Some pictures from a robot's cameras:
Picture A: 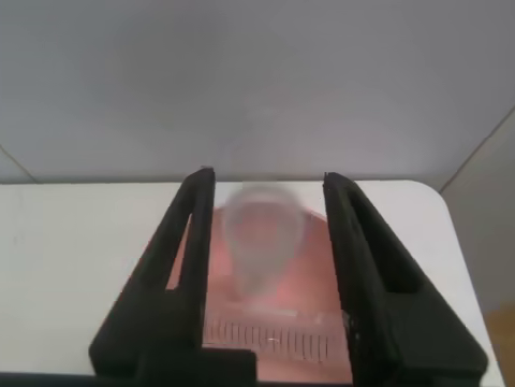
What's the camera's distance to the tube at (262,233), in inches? around 9.7 in
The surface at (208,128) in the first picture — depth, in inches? around 10.5 in
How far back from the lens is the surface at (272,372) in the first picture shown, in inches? around 9.0 in
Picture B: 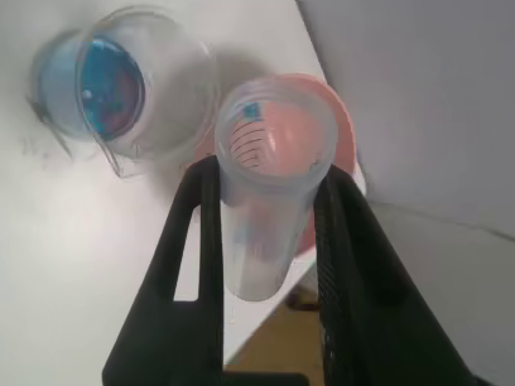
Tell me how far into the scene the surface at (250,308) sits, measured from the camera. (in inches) around 16.8 in
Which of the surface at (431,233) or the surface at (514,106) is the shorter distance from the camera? the surface at (514,106)
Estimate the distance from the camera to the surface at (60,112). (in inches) around 10.6 in
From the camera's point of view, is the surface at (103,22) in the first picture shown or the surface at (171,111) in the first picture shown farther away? the surface at (171,111) in the first picture shown
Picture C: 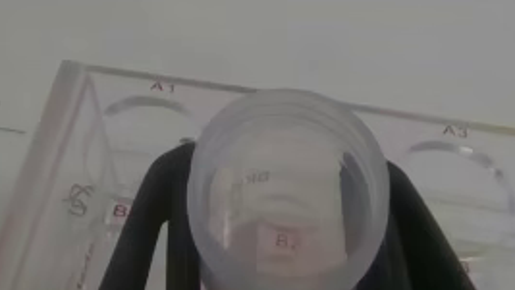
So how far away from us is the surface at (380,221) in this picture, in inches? around 3.9 in
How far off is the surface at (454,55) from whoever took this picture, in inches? around 10.7 in
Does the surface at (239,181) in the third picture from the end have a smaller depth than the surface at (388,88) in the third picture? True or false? false
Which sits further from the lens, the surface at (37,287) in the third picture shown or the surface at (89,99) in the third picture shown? the surface at (89,99) in the third picture shown
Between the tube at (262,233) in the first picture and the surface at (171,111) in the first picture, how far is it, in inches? around 4.3 in
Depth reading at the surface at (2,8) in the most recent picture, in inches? around 11.1 in
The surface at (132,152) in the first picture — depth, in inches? around 11.4 in
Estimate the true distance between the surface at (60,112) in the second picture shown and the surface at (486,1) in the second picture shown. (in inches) around 11.6 in
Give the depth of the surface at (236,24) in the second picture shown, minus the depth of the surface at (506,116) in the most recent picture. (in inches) 3.6 in
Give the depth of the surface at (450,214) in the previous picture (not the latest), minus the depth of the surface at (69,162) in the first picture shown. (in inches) 5.7 in
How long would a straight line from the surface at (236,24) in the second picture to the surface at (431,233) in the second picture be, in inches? around 12.8 in
